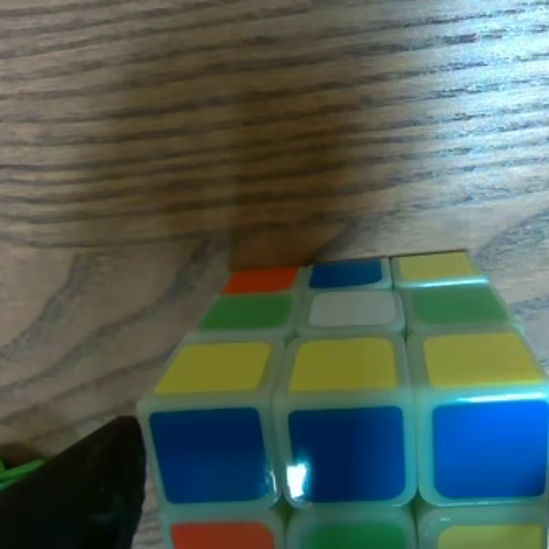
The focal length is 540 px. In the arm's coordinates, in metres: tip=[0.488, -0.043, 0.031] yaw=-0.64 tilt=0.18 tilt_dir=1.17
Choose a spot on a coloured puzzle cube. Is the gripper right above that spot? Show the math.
Coloured puzzle cube: pixel (348, 393)
Where the gripper would land: (344, 442)
Gap right in the picture ≈ 0.001 m
Gap up in the picture ≈ 0.022 m
Picture right, in the arm's axes = (cos(yaw), sin(yaw)) = (cos(-0.64), sin(-0.64)) = (0.802, -0.597)
Picture up, in the arm's axes = (-sin(yaw), cos(yaw)) = (0.597, 0.802)
Move = gap right · picture right + gap up · picture up = 0.001 · (0.802, -0.597) + 0.022 · (0.597, 0.802) = (0.014, 0.017) m
New position = tip + move = (0.488, -0.043) + (0.014, 0.017) = (0.502, -0.026) m
Distance to move = √(0.014² + 0.017²) = 0.022 m
Lined up (within 0.02 m)? 0.022 ≥ 0.02, so no
